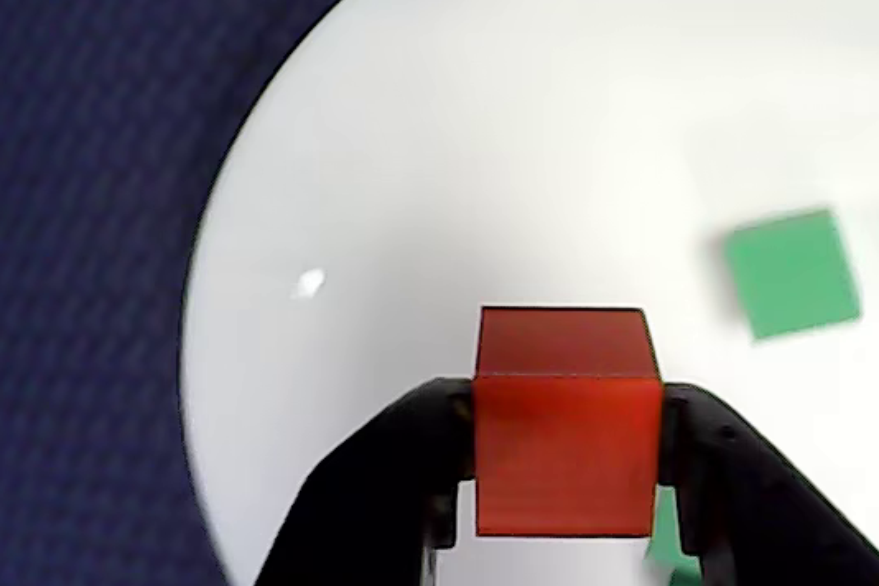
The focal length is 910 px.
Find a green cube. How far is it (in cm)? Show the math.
Pixel: (787, 262)
Edges: (775, 219), (805, 328)
Size in the image = √((805 - 775)² + (328 - 219)²) = 113 px
True size ≈ 2.3 cm
Distance from the camera = focal length · true size / size in the image = 910 · 2.3 / 113 = 18.5 cm
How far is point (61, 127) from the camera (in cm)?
20.0
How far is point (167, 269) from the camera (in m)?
0.20
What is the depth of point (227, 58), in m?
0.19
